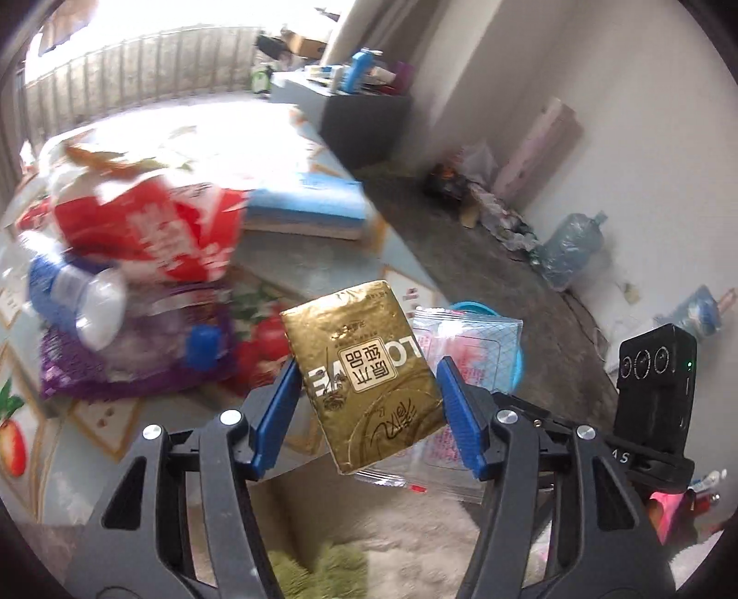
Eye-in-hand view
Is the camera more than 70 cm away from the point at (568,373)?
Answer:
Yes.
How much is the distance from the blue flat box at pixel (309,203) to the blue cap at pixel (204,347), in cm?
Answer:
18.1 cm.
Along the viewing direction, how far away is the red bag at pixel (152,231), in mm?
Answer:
139 mm.
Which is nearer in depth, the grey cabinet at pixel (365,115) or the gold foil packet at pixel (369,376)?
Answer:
The gold foil packet.
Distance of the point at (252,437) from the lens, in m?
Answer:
0.067 m.
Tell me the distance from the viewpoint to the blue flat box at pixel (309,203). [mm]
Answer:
280 mm.
